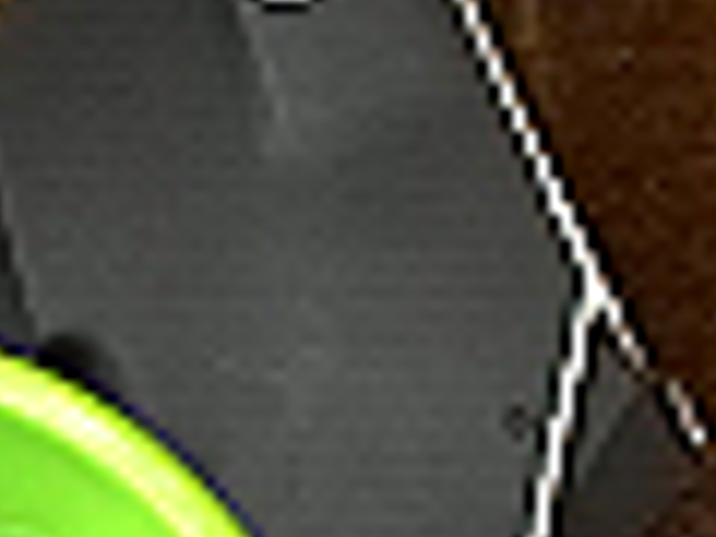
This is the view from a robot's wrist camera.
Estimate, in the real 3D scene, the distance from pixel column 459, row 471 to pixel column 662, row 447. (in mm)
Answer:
About 98 mm apart.
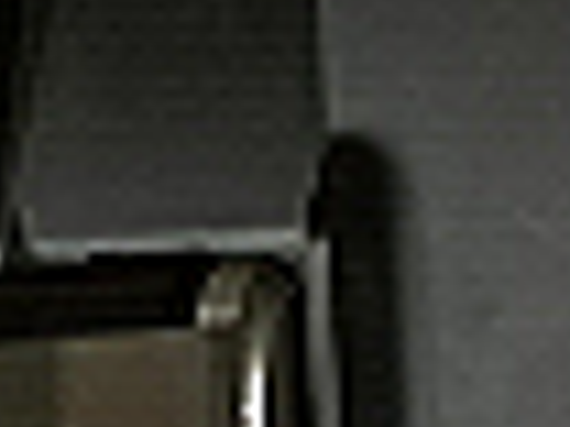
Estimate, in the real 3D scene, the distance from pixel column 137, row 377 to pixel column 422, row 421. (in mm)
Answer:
About 141 mm apart.
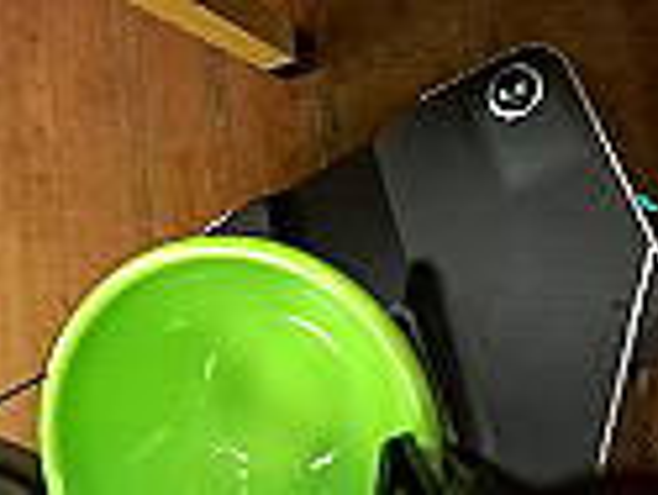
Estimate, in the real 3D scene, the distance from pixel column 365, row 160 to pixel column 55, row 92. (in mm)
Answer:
About 1286 mm apart.
